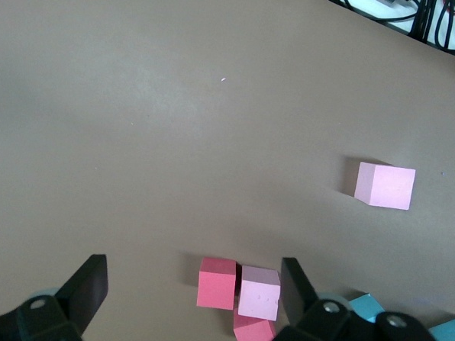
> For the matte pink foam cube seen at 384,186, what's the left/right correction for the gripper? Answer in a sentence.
Taken left-right from the claw, the matte pink foam cube seen at 384,186 is located 27.0 centimetres right.
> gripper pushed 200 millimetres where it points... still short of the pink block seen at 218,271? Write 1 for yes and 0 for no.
1
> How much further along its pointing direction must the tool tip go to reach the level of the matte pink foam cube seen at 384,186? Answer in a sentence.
To be level with the matte pink foam cube seen at 384,186, the gripper must still advance 28.4 centimetres.
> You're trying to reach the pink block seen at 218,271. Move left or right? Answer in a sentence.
Aligning the TCP with the pink block seen at 218,271 requires a shift to the right.
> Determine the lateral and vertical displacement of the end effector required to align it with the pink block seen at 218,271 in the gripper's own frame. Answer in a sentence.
The in-plane displacement from the gripper axis to the pink block seen at 218,271 amounts to 1.9 centimetres right and 14.7 centimetres down.
